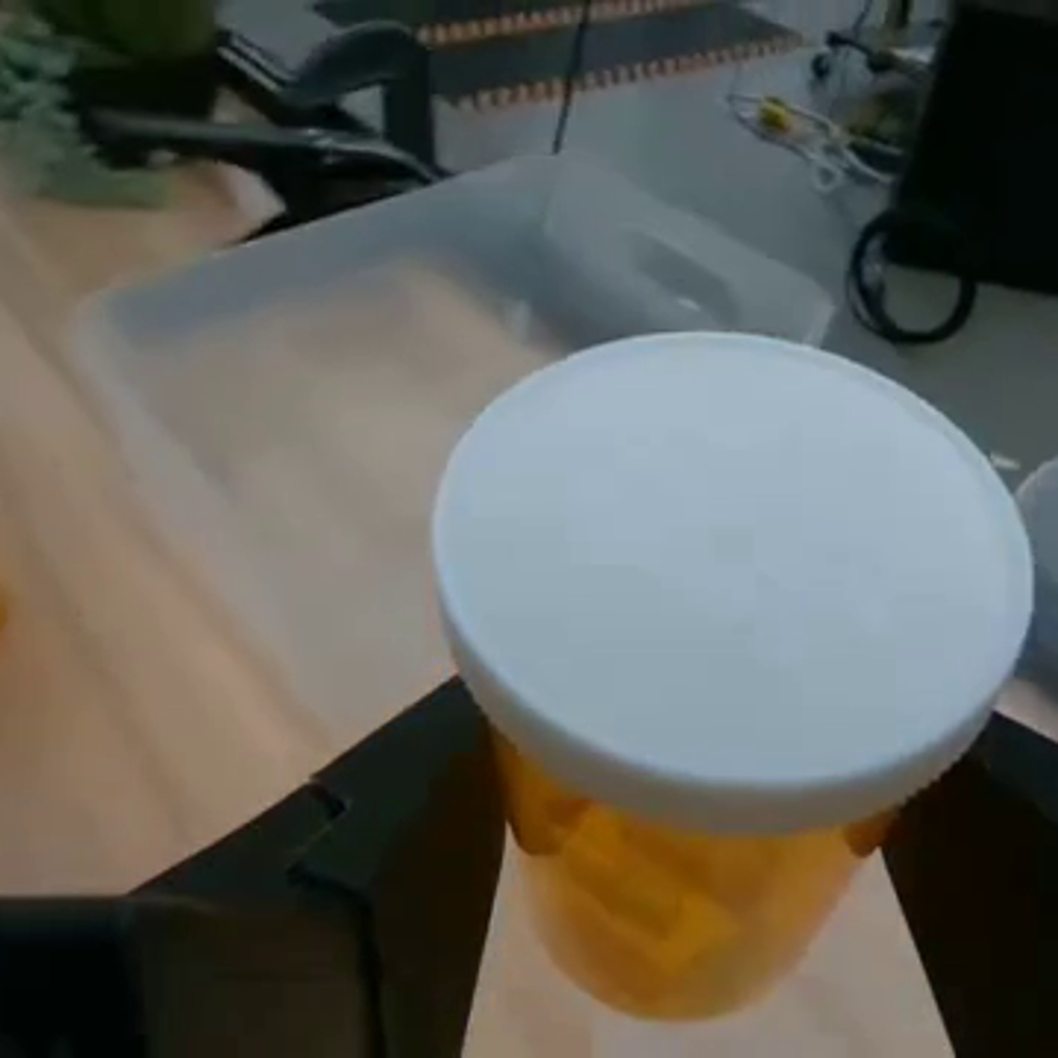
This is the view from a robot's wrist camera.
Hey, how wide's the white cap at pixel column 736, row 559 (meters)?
Maybe 0.043 m.
